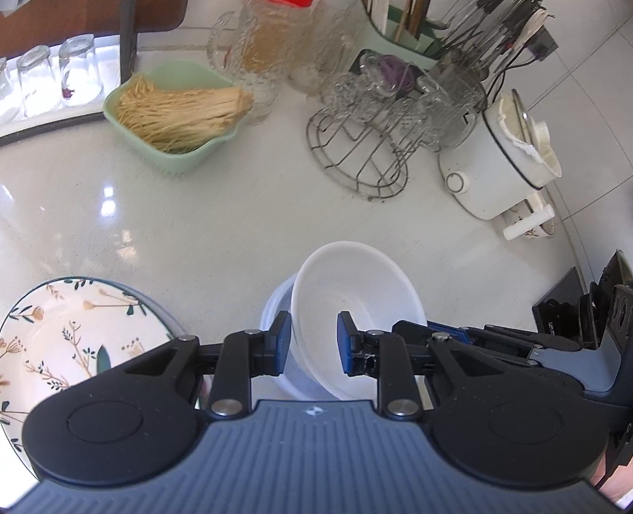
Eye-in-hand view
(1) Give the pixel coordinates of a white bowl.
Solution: (356, 294)
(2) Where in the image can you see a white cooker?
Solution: (500, 158)
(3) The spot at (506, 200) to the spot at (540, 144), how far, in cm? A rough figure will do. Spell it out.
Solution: twelve centimetres
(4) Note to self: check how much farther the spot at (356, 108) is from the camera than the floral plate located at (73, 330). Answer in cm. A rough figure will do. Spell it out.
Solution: seventeen centimetres
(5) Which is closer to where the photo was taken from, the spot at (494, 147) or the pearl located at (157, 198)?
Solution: can't see any pearl
